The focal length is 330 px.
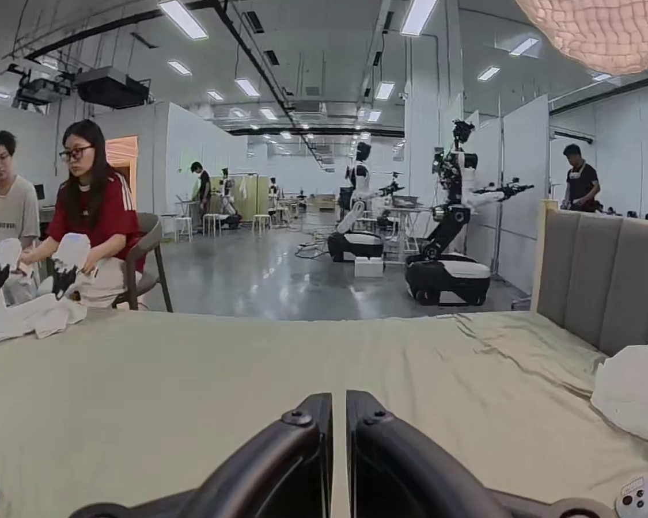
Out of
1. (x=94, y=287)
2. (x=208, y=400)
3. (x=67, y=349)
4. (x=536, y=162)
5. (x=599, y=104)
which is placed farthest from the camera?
(x=599, y=104)

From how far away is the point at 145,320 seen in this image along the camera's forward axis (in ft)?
3.034

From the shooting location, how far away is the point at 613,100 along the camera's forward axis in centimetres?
470.6

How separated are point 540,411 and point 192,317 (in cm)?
95.3

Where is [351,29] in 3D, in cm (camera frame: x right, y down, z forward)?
(49.9, -470.6, 564.1)

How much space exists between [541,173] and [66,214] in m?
3.146

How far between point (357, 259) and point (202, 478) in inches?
127.43

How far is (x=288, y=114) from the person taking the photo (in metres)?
7.091

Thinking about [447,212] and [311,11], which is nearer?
[447,212]

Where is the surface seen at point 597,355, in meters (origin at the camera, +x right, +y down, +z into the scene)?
(0.663, 0.242, 0.591)

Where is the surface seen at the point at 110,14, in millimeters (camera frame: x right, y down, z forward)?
(-4058, -4460, 4096)

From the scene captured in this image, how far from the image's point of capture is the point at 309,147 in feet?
23.085

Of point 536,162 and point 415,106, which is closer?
point 536,162

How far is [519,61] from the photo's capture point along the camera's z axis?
220.89 inches

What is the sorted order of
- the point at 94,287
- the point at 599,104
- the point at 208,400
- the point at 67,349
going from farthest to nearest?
the point at 599,104 > the point at 94,287 > the point at 67,349 > the point at 208,400

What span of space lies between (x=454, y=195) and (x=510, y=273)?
1.120 metres

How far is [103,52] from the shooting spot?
5157mm

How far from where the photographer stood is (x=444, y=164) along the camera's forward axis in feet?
8.200

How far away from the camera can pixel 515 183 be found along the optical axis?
226.5 cm

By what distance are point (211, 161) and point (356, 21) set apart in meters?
4.379

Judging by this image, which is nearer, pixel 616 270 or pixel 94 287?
pixel 616 270

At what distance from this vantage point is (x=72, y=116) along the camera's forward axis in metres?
5.528

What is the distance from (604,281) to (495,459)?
57.7cm
